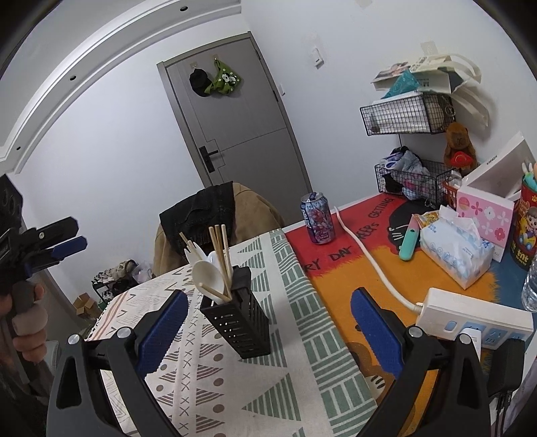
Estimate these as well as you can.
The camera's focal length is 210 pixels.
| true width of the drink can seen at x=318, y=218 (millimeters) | 63 |
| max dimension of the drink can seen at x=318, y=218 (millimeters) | 124 |
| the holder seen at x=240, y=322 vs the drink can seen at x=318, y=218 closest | holder |
